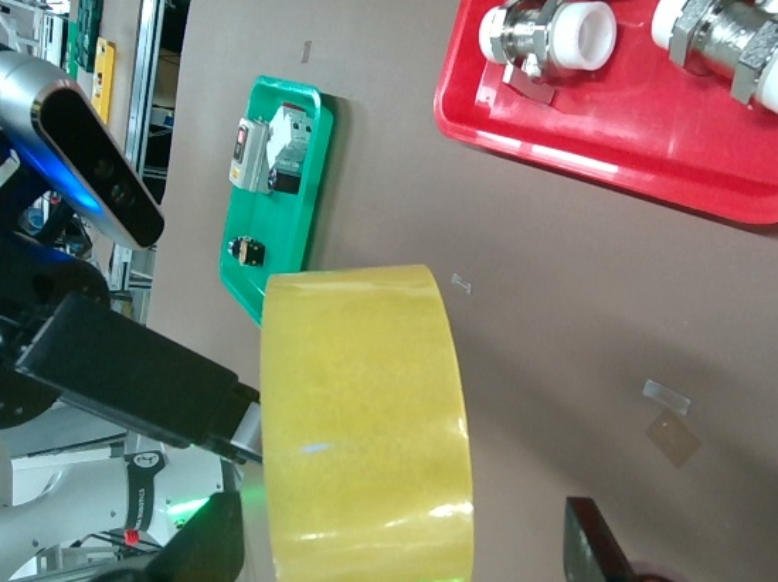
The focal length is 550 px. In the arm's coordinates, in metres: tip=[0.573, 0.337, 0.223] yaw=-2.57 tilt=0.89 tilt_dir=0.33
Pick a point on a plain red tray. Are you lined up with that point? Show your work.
Plain red tray: at (658, 130)
Going straight down, the gripper lands at: (409, 509)
Gap right in the picture ≈ -0.034 m (measured in the arm's xy plane; from this camera angle, the point appears right of the landing spot)
Gap up in the picture ≈ 0.185 m
Picture right, in the arm's axes = (cos(yaw), sin(yaw)) = (cos(-2.57), sin(-2.57)) = (-0.841, -0.541)
Picture up, in the arm's axes = (-sin(yaw), cos(yaw)) = (0.541, -0.841)
Move = gap right × picture right + gap up × picture up = -0.034 × (-0.841, -0.541) + 0.185 × (0.541, -0.841) = (0.129, -0.137) m
Goal = tip + move = (0.573, 0.337) + (0.129, -0.137) = (0.702, 0.200) m
Length of the move = √(0.129² + (-0.137)²) = 0.188 m
Lined up (within 0.02 m)? 0.188 ≥ 0.02, so no
